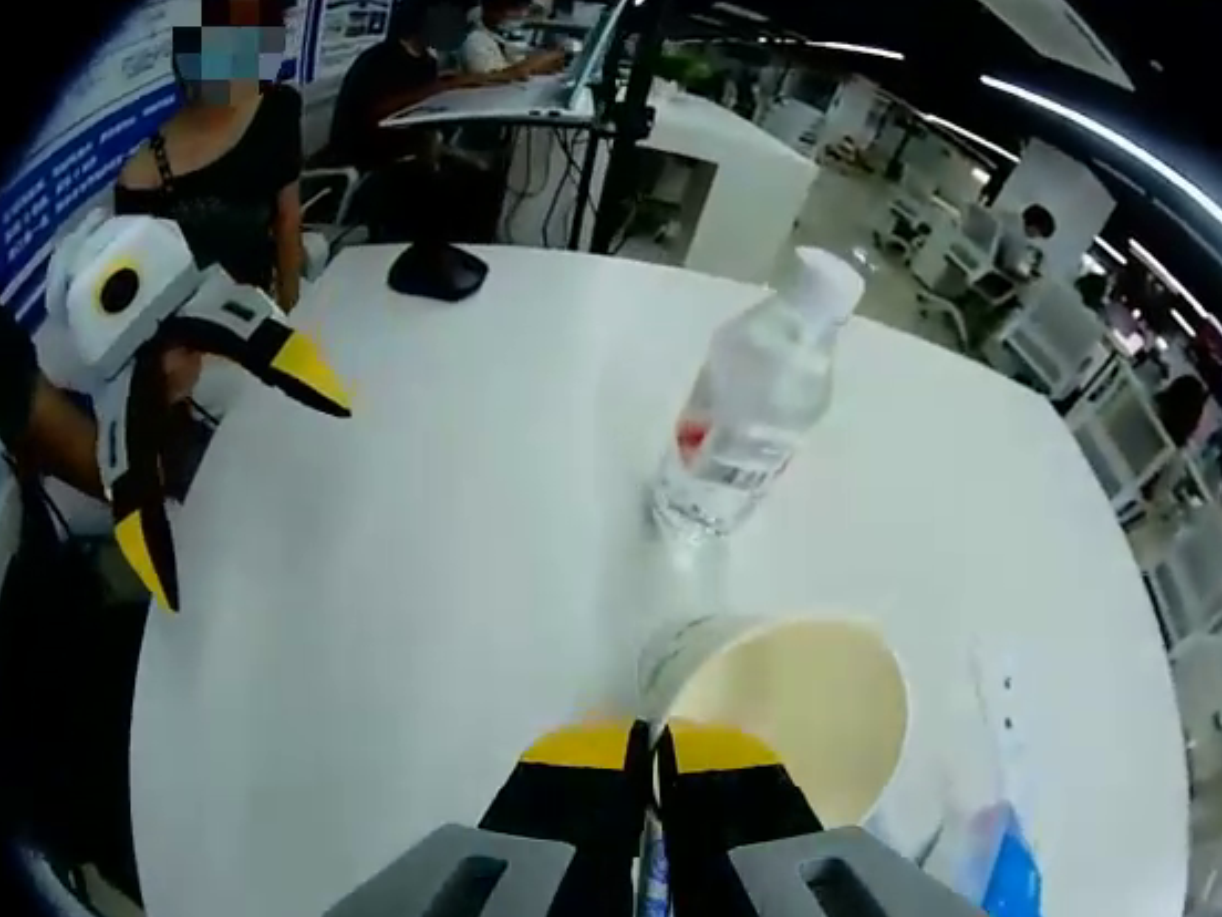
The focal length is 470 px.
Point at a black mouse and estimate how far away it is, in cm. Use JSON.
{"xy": [430, 269], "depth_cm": 34.9}
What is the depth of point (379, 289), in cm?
36.0
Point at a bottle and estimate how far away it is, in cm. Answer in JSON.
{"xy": [760, 393], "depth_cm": 19.5}
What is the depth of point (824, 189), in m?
3.790
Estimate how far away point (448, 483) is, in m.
0.270
